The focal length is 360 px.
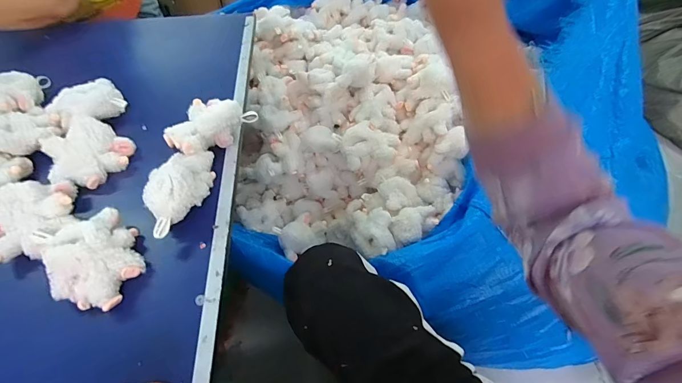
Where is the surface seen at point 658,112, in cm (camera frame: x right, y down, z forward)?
(110.6, -27.5, 123.9)

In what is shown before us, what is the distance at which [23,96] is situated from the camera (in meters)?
0.592

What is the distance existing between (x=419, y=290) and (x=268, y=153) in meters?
0.475

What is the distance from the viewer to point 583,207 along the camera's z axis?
29.7 centimetres

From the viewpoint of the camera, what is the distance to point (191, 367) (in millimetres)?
400

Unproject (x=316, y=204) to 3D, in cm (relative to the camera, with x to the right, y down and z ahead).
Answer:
(-6.0, 3.3, 86.3)

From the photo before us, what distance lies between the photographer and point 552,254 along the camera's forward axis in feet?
1.004

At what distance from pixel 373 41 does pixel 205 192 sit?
0.681 metres

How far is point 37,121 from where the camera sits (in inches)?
22.36

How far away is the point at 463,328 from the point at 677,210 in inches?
34.88

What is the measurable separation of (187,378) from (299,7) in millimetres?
1152

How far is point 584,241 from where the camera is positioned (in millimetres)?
282

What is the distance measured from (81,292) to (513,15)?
142.9cm

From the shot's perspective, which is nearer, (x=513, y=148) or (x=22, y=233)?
(x=513, y=148)

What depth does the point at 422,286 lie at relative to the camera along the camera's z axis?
647mm

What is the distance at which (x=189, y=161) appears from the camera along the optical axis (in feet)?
1.638

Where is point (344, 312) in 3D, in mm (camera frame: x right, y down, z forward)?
(5, 174, 509)

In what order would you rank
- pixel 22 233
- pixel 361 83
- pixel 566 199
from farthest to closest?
pixel 361 83
pixel 22 233
pixel 566 199

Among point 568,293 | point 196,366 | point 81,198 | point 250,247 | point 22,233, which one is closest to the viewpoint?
point 568,293

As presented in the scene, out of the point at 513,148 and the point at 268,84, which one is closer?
the point at 513,148

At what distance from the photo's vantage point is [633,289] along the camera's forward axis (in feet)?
0.766

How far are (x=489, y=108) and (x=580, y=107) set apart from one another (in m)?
0.612

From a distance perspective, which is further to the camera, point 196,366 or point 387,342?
point 387,342
